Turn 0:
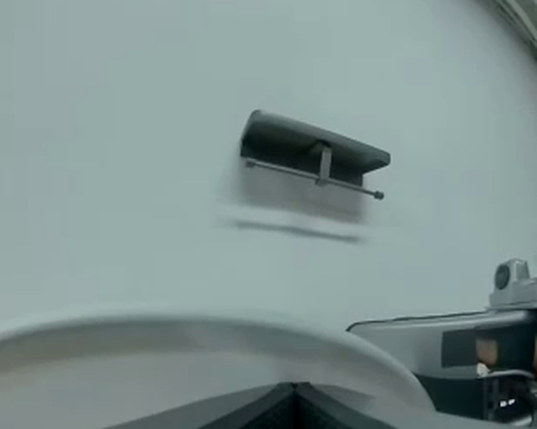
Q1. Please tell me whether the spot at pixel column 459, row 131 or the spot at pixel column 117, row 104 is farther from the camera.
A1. Probably the spot at pixel column 459, row 131.

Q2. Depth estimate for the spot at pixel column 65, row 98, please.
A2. It's about 0.422 m away.

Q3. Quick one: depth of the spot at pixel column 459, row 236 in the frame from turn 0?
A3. Roughly 0.655 m.

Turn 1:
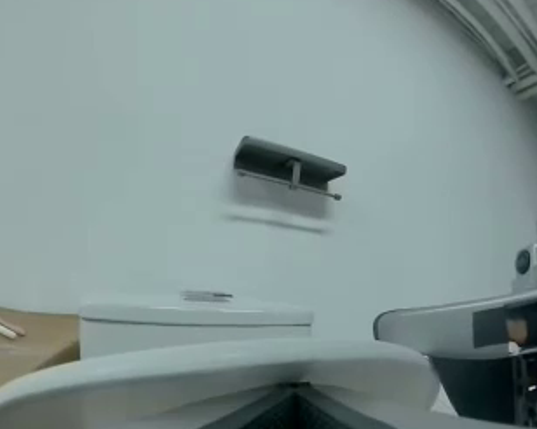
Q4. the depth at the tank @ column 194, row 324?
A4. About 0.341 m.

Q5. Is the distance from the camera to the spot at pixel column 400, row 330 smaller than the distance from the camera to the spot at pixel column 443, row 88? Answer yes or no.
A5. yes

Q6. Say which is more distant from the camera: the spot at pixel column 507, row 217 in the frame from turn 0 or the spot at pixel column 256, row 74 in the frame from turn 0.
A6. The spot at pixel column 507, row 217 in the frame from turn 0 is further.

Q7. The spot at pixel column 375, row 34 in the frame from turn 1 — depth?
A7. The spot at pixel column 375, row 34 in the frame from turn 1 sits about 1.033 m away.

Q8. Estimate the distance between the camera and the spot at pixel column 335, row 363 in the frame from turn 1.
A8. Estimated at 0.098 m.

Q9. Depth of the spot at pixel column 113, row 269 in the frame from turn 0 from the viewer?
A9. I'd say 0.402 m.

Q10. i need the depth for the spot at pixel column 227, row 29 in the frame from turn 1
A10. I'd say 0.766 m.

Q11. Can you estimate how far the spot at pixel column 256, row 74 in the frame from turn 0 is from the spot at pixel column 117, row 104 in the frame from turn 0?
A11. Around 0.282 m, point to point.

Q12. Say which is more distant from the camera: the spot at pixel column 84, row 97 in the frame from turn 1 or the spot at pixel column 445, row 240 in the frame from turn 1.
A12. The spot at pixel column 445, row 240 in the frame from turn 1 is the more distant one.

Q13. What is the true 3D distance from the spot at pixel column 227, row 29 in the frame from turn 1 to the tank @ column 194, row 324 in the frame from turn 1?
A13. About 0.856 m.

